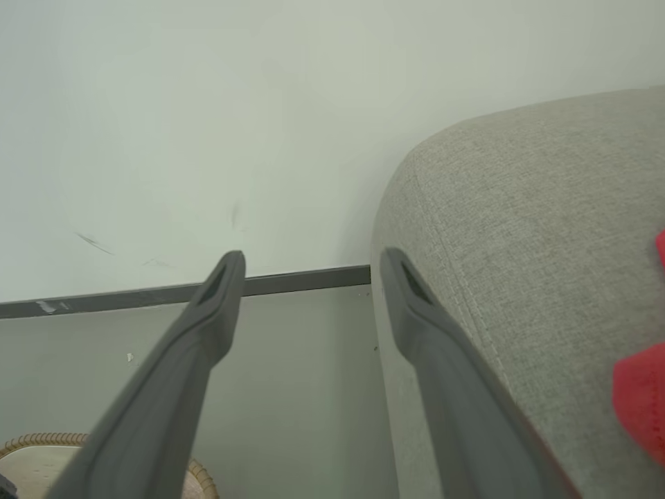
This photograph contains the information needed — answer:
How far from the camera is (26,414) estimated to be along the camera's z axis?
50.0 centimetres

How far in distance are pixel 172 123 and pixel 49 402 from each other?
50.5 cm

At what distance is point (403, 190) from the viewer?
0.281m

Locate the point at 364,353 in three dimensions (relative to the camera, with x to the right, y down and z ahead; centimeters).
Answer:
(4.6, 15.6, 52.3)

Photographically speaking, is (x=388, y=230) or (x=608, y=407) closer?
(x=608, y=407)

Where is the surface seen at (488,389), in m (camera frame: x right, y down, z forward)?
(0.029, 0.026, 0.067)

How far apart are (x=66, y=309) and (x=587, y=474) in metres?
0.823

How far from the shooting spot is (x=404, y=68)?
0.367 metres

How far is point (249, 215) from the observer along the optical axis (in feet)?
1.641

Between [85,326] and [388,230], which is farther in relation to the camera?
[85,326]

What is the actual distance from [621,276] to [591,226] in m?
0.031

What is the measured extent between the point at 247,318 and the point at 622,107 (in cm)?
53.3

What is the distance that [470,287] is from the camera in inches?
7.20

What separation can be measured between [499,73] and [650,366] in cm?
35.8

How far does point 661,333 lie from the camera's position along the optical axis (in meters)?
0.130

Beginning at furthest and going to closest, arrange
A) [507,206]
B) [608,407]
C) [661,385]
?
1. [507,206]
2. [608,407]
3. [661,385]

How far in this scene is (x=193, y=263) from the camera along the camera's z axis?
56.8cm

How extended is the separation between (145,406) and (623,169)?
0.775 ft

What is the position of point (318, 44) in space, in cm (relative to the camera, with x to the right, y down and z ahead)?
(-1.4, -20.7, 34.5)

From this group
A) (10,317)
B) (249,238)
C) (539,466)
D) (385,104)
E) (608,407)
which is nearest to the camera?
(539,466)

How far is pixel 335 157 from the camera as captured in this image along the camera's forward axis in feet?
1.440

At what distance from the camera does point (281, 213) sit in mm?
498
